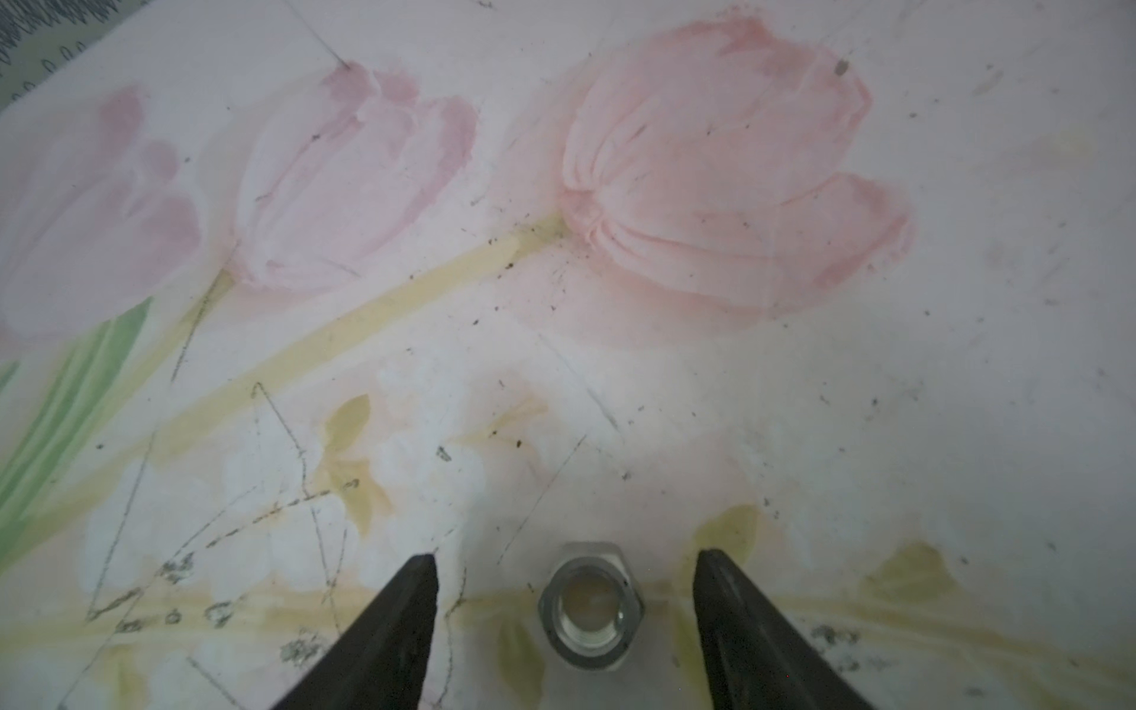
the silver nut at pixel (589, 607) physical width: 0.9 in
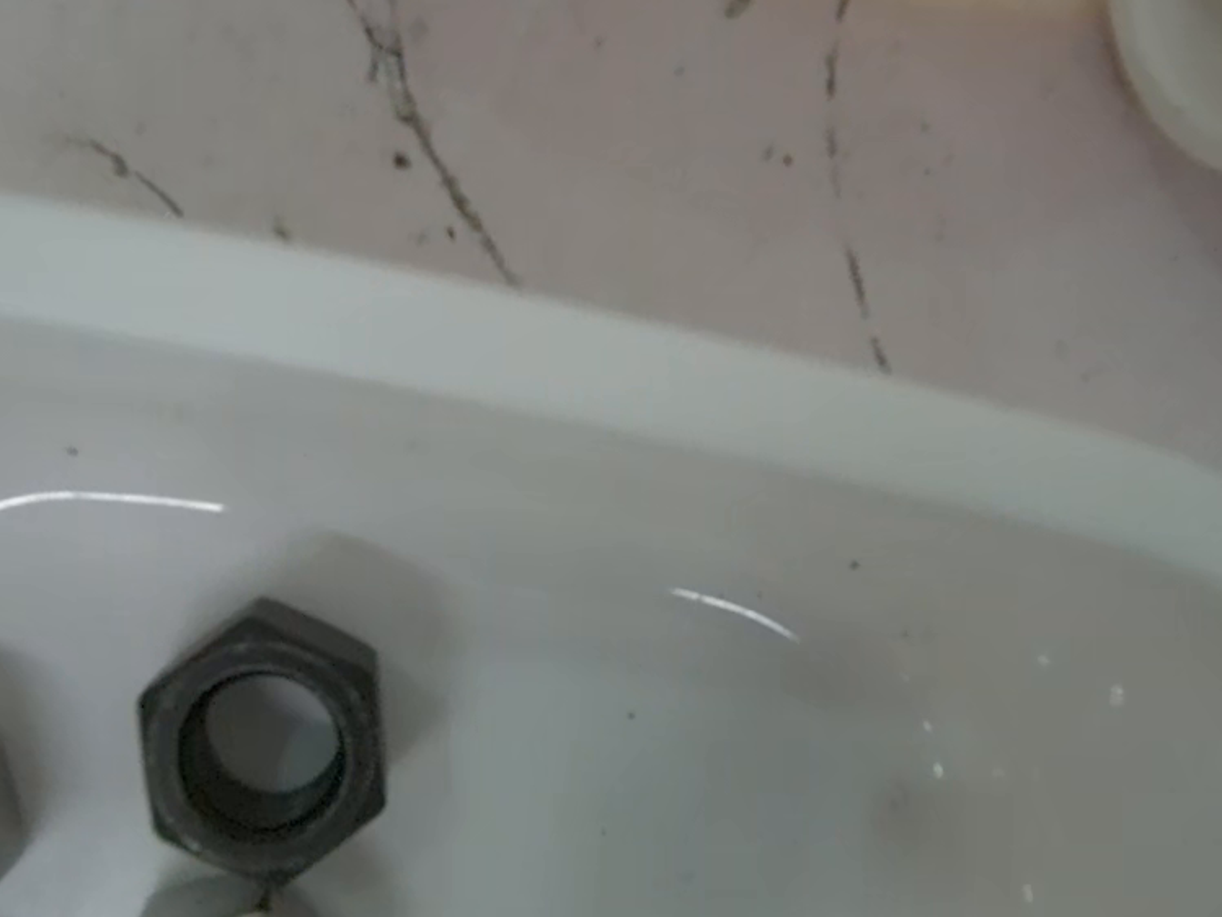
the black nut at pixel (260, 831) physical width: 0.9 in
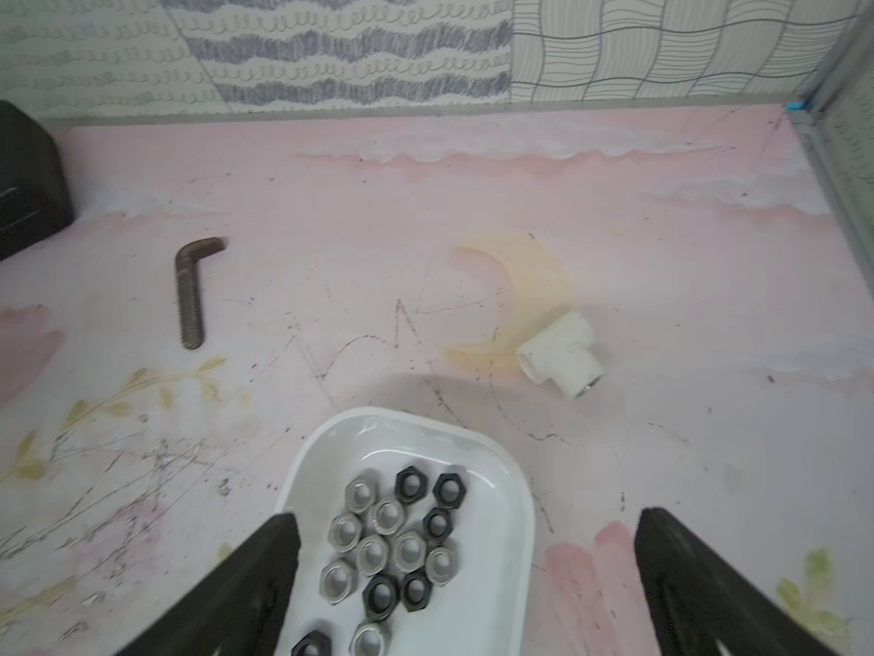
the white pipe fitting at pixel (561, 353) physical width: 2.7 in
